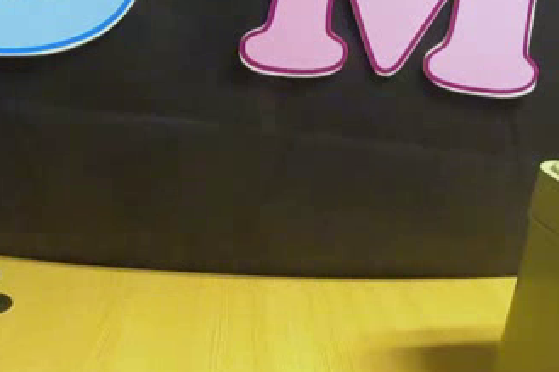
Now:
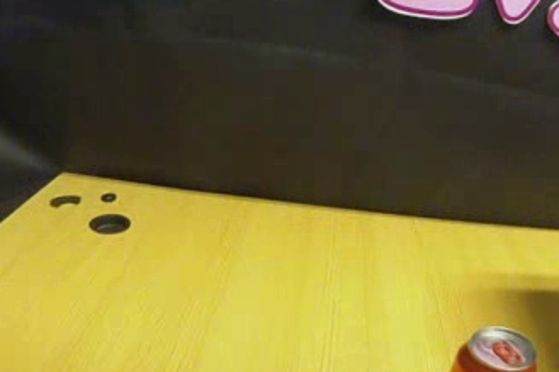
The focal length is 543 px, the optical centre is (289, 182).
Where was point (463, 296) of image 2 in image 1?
[355, 356]
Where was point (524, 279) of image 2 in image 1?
[419, 334]
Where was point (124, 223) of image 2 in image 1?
[7, 301]
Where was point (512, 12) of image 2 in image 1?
[384, 64]
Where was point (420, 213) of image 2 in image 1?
[307, 271]
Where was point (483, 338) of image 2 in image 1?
out of view
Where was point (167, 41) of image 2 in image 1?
[30, 112]
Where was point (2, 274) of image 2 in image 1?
out of view
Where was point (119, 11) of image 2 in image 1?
out of view
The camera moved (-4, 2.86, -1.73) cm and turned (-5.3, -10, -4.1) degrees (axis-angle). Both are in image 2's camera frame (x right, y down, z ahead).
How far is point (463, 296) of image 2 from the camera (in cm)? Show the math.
Match in image 1: (355, 356)
Lens distortion: too large to triangulate
Depth ≈ 60.1 cm
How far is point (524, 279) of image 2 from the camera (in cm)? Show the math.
Match in image 1: (419, 334)
Lens distortion: too large to triangulate
Depth ≈ 64.6 cm
